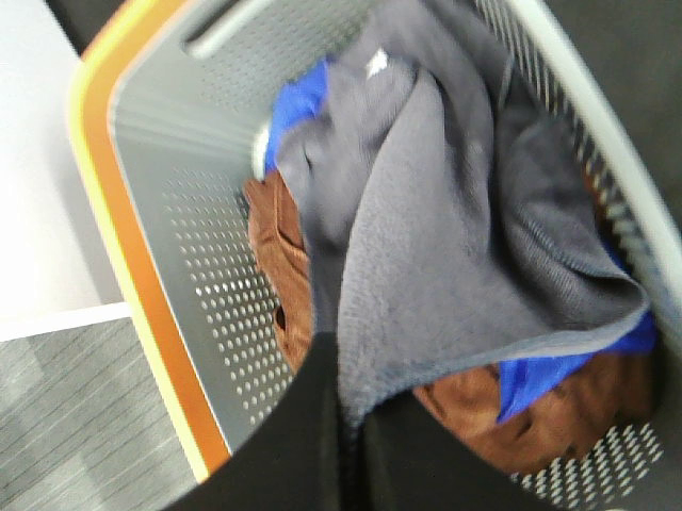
Question: Does the grey perforated basket at (182, 213) fall at a range of less than 0.2m from the camera? Answer yes or no.
Answer: no

Question: Does the surface at (100, 491) fall at a range of less than 4m from the camera? Answer yes or no.
Answer: yes

Question: Does the surface at (675, 160) fall at a range of less than 0.2m from the camera? Answer yes or no.
Answer: no

Question: Does the small white tag at (375, 64) fall at a range of less than 0.2m from the camera? Answer yes or no.
Answer: no

Question: Does the surface at (136, 463) fall at a range of less than 1m from the camera? Answer yes or no.
Answer: no

Question: Does the surface at (161, 165) fall at a range of less than 0.95m from the camera? Answer yes or no.
Answer: yes

